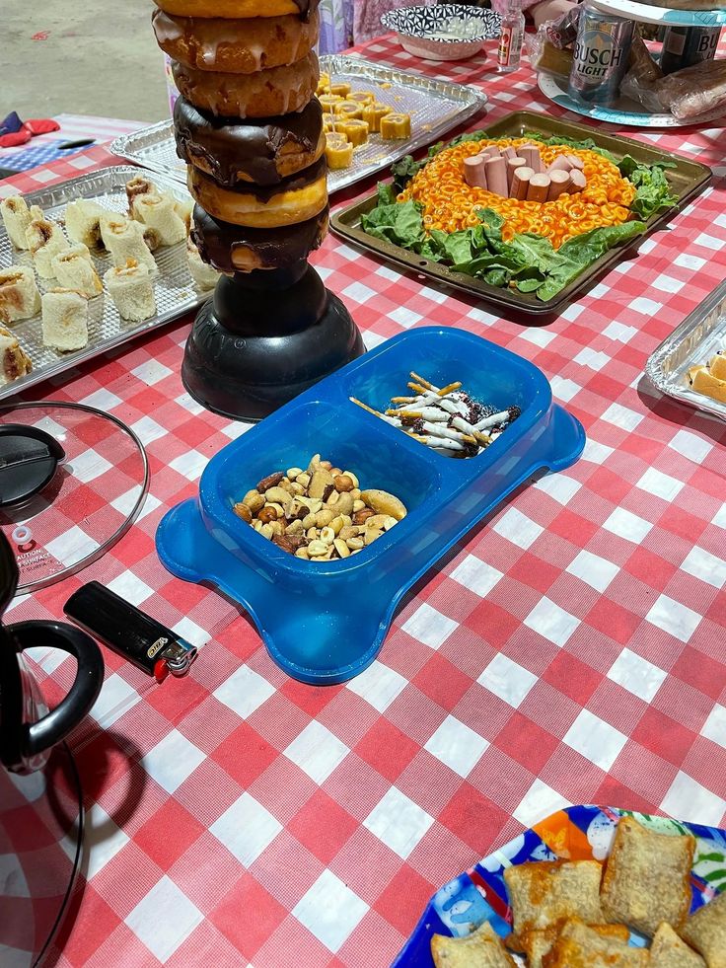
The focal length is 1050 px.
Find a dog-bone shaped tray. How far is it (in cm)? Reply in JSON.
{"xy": [381, 458], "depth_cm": 66.6}
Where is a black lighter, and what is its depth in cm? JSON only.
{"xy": [129, 632], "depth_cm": 58.9}
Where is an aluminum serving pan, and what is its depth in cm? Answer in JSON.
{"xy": [371, 155], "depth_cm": 106.8}
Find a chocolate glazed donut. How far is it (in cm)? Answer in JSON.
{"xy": [235, 41], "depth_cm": 57.2}
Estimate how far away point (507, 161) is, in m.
0.979
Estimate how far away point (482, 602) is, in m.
0.628
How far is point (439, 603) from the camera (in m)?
0.628
